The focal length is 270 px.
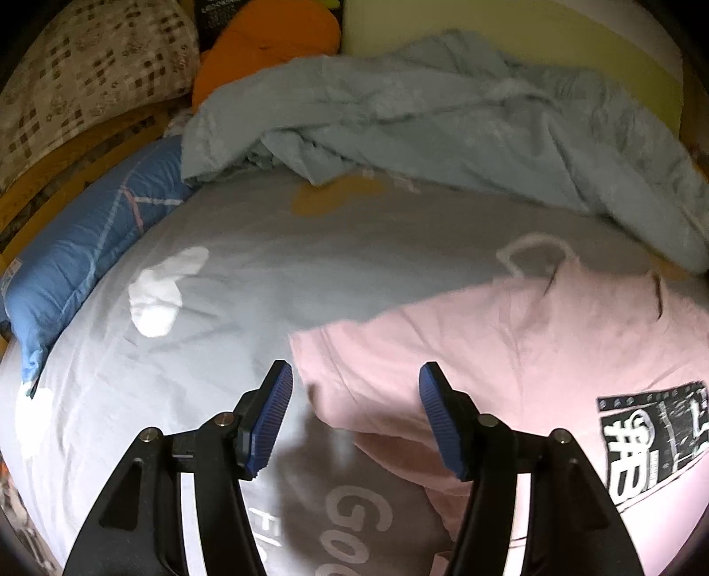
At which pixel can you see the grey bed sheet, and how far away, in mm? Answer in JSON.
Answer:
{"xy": [247, 275], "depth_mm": 250}

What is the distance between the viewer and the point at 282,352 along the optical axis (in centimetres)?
19.0

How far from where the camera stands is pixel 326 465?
0.446 ft

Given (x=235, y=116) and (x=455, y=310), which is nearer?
(x=455, y=310)

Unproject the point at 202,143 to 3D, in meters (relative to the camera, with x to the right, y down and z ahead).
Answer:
(-0.266, -0.269, 0.372)

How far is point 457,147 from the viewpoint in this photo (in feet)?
1.146

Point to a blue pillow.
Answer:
[83,239]

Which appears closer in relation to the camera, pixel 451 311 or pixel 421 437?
pixel 421 437

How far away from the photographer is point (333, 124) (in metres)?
0.383

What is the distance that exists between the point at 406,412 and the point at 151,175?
0.516m

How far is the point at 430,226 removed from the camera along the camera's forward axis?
29.5cm

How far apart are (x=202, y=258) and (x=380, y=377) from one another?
238mm

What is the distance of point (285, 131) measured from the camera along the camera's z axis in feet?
1.195

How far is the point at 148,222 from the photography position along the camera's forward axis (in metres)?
0.346

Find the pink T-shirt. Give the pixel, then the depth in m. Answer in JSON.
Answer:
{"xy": [532, 346], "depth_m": 0.166}

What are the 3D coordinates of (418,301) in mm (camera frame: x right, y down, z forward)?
(53, 4, 218)

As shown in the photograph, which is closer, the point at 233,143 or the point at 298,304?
the point at 298,304

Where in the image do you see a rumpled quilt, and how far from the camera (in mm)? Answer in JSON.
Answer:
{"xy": [443, 120], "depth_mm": 357}

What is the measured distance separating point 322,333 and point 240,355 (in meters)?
0.065

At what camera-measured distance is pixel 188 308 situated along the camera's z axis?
224 mm

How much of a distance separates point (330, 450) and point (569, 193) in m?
0.455
